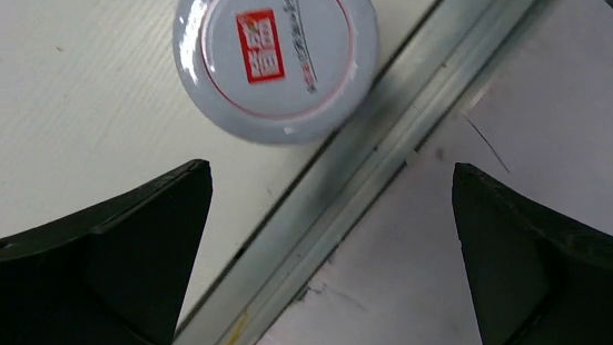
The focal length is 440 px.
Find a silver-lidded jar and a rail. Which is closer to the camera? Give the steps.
Silver-lidded jar: pixel (277, 42), depth ≈ 12.7 cm
Rail: pixel (443, 96), depth ≈ 22.8 cm
Comparison: 12.7 < 22.8
Closer: silver-lidded jar
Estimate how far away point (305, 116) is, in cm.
13.1
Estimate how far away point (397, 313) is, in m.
0.241
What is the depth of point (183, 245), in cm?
12.6
